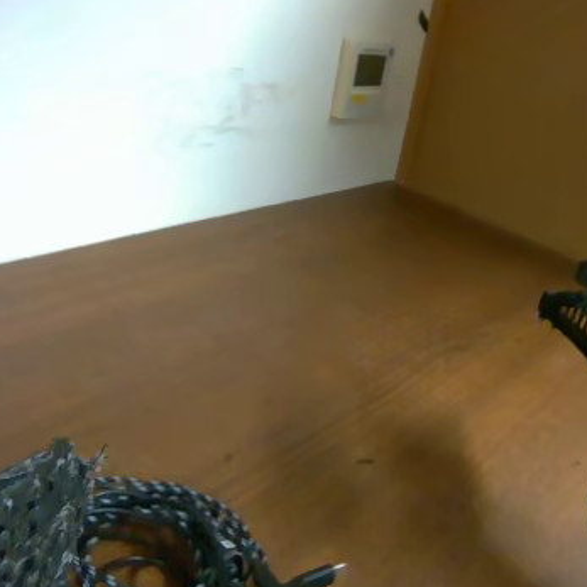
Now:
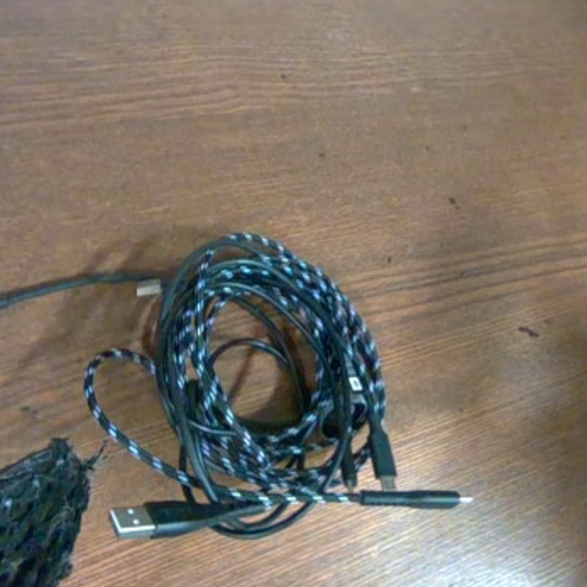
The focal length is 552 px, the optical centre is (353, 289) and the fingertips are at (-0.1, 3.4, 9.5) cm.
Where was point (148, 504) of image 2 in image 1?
out of view
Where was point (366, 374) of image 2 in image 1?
[236, 536]
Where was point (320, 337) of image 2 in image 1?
[187, 525]
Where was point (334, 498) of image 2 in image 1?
out of view
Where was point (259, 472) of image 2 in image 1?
out of view
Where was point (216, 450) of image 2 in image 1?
out of view
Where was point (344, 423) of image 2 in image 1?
[226, 582]
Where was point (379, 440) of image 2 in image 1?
[266, 581]
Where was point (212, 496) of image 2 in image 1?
out of view
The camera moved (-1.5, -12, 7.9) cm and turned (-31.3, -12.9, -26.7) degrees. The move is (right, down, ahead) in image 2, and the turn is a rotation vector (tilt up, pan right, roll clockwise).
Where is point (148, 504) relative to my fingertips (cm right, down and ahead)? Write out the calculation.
Same point in image 1: out of view, so can't triangulate
Depth by eye: about 20.3 cm
Right of the camera = (x - centre x) * depth / focal length = (148 - 353) * 20.3 / 552 = -7.5 cm
Down from the camera = (y - centre y) * depth / focal length = (504 - 289) * 20.3 / 552 = 7.9 cm
Offset = (right, down, depth) - fingertips = (-7.5, 7.9, 20.3) - (-0.1, 3.4, 9.5) = (-7.4, 4.5, 10.8) cm
Between the fingers? no
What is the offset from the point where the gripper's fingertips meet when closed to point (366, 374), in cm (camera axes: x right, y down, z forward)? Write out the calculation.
Same point in image 1: (236, 536)
Lens distortion: small
With the camera's turn undone = (236, 536) rotated by (31.3, 12.9, 26.7) degrees = (342, 183)
Shift in y = 183 - 374 = -191 px
Pixels from centre = 183 - 289 = -106 px
Depth = (focal length * move down - pixels from centre * move ahead) / shift = (552 * (-12) - (-106) * 7.9) / (-191) = (-6624 - (-837.4)) / (-191) = -5786.6 / (-191) = 30.3 cm
Right of the camera = (x - centre x) * depth / focal length = (366 - 353) * 30.3 / 552 = 0.7 cm
Down from the camera = (y - centre y) * depth / focal length = (374 - 289) * 30.3 / 552 = 4.7 cm
Offset = (right, down, depth) - fingertips = (0.7, 4.7, 30.3) - (-0.1, 3.4, 9.5) = (0.8, 1.3, 20.8) cm
Between the fingers? no
